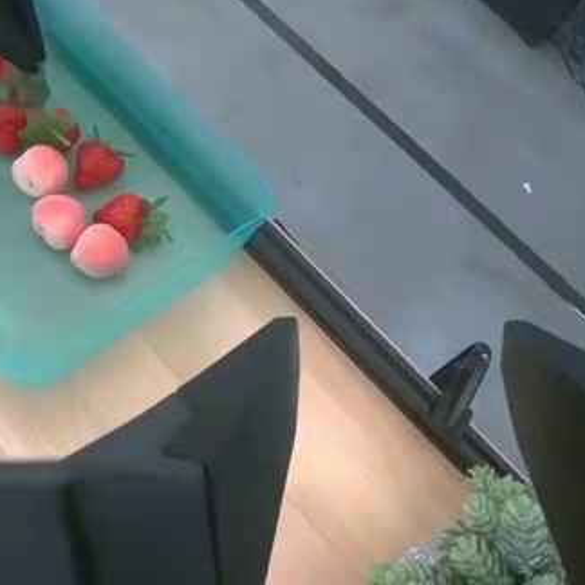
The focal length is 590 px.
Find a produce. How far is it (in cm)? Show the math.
Position in the image: (102, 248)
Opposite edges: (82, 233), (120, 272)
Apparent span = √((120 - 82)² + (272 - 233)²) = 54 px
Physical span ≈ 3.2 cm
Distance = focal length · physical span / apparent span = 590 · 3.2 / 54 = 35.0 cm
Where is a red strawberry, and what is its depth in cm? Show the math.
Position in the image: (98, 170)
Opposite edges: (98, 141), (98, 186)
Apparent span = 186 - 141 = 45 px
Physical span ≈ 3.0 cm
Distance = focal length · physical span / apparent span = 590 · 3.0 / 45 = 39.3 cm
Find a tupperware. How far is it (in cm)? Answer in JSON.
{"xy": [38, 315], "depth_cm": 34.8}
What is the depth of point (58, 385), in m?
0.333
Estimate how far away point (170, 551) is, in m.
0.052
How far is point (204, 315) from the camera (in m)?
0.390
